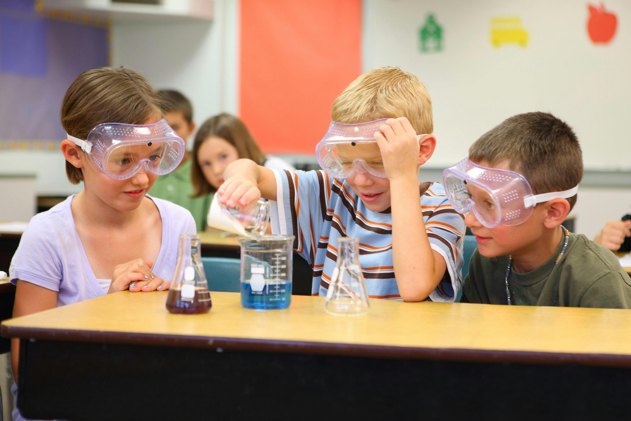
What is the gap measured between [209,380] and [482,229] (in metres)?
0.81

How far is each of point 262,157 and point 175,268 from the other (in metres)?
2.05

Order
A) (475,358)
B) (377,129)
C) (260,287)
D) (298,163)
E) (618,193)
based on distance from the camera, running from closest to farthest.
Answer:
(475,358) < (260,287) < (377,129) < (618,193) < (298,163)

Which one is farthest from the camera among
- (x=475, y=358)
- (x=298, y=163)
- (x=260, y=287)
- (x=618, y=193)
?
(x=298, y=163)

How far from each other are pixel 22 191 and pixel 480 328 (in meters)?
4.72

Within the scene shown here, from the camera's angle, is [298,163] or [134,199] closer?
[134,199]

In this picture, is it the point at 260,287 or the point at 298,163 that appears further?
the point at 298,163

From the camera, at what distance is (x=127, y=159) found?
1469 mm

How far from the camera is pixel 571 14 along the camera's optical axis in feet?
14.5

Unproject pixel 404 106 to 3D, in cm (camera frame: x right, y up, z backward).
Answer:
(24, 27, -149)

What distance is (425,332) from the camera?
1.00m

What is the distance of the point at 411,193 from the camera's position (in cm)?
133

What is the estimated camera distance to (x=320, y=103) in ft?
17.1

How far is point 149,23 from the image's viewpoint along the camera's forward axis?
5582mm

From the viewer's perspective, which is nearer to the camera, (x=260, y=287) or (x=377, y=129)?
(x=260, y=287)

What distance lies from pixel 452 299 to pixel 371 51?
153 inches

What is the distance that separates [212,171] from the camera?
3.37 meters

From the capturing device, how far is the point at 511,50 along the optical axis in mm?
4590

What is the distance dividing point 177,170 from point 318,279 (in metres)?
2.52

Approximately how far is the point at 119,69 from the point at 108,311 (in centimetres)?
86

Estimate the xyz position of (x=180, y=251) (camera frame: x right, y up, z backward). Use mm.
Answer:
(-274, -83, -1142)

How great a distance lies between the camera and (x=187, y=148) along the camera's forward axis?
4.81 m

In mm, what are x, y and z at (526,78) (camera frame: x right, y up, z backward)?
(1714, 1069, -4566)
